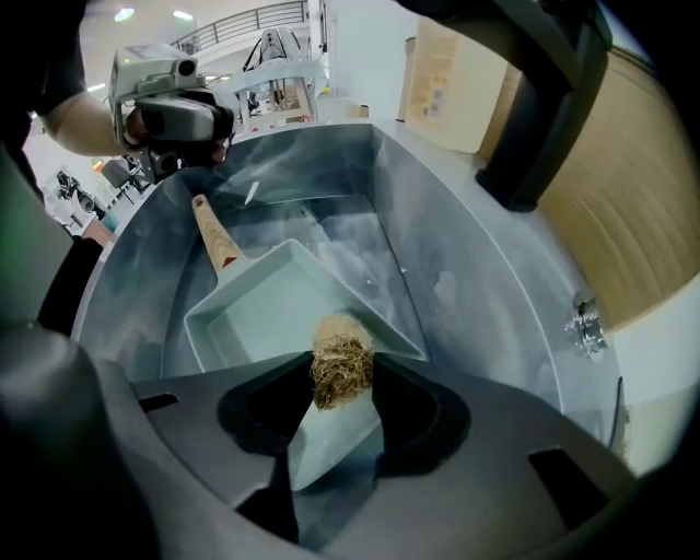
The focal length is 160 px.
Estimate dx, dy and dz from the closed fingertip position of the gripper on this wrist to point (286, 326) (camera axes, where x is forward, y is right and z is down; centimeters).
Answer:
(6.7, -6.1, 0.4)

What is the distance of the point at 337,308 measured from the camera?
0.613 feet

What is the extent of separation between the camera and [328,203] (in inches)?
11.53

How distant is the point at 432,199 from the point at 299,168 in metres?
0.229

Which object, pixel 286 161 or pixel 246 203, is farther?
pixel 246 203

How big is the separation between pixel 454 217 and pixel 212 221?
0.271 metres

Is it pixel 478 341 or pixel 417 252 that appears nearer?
pixel 478 341

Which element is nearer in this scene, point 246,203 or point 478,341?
point 478,341

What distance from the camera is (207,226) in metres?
0.176

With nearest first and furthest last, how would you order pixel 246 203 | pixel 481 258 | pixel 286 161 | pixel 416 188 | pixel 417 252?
1. pixel 481 258
2. pixel 416 188
3. pixel 417 252
4. pixel 286 161
5. pixel 246 203

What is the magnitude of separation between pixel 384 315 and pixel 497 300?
0.414 feet

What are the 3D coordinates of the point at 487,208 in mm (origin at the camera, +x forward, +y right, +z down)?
(88, 96, -46)

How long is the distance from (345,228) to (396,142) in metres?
0.144

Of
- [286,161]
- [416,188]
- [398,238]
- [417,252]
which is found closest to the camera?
[416,188]

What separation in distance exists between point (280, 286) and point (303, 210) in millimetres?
154

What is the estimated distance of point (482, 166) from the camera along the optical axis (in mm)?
128

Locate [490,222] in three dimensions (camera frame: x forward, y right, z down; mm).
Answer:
(81, 89, -33)

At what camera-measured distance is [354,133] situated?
0.209 meters

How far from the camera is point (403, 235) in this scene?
0.624 feet

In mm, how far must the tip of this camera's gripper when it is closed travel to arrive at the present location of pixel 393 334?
64

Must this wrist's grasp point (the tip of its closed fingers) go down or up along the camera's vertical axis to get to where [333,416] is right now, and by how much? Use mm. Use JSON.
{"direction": "down", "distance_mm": 86}

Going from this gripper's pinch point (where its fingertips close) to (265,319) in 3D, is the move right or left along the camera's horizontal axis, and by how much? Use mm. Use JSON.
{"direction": "left", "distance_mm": 88}

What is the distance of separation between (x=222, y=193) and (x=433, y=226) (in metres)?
0.343

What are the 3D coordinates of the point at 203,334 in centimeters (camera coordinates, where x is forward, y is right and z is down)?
(14.9, -16.5, 6.8)

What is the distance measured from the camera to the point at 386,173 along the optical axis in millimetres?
197

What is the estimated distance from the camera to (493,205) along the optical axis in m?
0.092

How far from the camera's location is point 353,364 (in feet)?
0.293
